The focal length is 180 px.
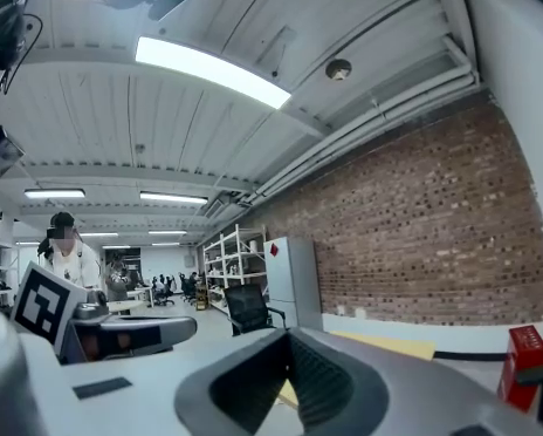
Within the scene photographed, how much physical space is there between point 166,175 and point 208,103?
4.849 feet

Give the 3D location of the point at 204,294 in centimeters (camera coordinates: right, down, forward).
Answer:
(-196.5, 214.1, 465.2)

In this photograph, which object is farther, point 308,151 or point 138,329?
point 308,151

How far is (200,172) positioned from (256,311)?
237.3cm

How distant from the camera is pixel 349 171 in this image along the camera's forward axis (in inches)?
83.23

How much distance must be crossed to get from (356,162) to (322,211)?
0.803 m

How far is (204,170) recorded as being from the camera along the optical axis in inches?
114.47

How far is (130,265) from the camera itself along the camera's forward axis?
477.3cm

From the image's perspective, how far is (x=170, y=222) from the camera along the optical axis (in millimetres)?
4910

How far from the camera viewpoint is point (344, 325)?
1.937m

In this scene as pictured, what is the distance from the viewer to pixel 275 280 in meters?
2.258

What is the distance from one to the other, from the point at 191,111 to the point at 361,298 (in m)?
2.870

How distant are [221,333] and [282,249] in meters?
1.998

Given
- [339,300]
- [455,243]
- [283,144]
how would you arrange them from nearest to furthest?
[455,243]
[339,300]
[283,144]

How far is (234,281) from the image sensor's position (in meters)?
4.087

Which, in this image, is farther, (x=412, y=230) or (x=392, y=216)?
(x=392, y=216)

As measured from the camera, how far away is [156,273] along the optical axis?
492.7 centimetres

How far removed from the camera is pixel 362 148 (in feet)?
6.484

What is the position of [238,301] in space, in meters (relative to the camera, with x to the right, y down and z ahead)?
(-0.392, 0.933, 1.851)

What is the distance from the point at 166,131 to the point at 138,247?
4.675m

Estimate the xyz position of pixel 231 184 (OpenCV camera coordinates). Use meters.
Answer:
(-0.741, -0.615, 3.242)

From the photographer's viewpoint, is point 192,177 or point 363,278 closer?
point 363,278

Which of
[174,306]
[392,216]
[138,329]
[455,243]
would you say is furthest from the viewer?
[174,306]
